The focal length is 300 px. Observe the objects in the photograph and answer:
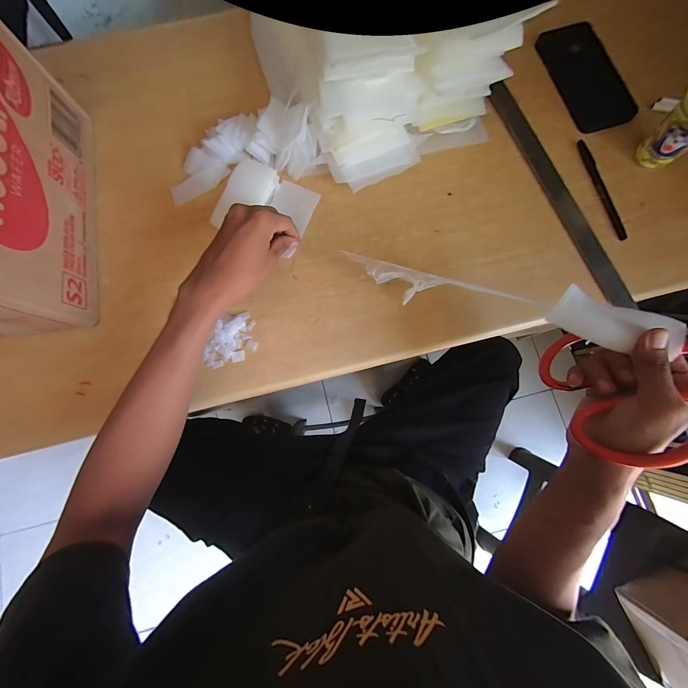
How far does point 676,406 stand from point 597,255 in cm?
24.1

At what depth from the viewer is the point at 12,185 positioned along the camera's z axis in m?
0.283

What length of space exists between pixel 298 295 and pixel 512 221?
29.1 centimetres

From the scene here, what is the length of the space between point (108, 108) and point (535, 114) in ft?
1.935

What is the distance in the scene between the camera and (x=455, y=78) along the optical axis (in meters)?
0.335

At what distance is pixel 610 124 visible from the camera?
15.63 inches

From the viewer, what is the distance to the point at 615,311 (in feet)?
0.792

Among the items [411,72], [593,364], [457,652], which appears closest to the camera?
[457,652]

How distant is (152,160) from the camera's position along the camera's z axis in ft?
1.307

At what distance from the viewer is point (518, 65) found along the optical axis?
0.416 metres

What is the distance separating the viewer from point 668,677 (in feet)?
1.655

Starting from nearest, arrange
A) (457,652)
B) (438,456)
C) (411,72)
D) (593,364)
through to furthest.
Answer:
(457,652) < (593,364) < (411,72) < (438,456)

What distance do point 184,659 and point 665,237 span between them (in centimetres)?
62.7

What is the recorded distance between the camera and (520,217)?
0.383 meters

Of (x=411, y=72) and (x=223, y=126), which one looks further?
(x=223, y=126)

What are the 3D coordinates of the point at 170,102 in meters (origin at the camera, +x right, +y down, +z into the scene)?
(-0.246, -0.342, 0.420)

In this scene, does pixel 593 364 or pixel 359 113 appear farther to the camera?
pixel 359 113

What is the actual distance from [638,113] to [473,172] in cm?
24.3

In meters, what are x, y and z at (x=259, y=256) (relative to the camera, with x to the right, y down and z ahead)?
(-0.085, -0.089, 0.300)

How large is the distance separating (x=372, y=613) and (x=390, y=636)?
20 mm

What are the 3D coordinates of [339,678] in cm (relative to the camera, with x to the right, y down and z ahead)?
(-0.3, 20.1, 17.8)

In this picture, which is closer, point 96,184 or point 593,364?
point 593,364

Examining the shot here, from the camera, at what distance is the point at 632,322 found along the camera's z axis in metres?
0.235
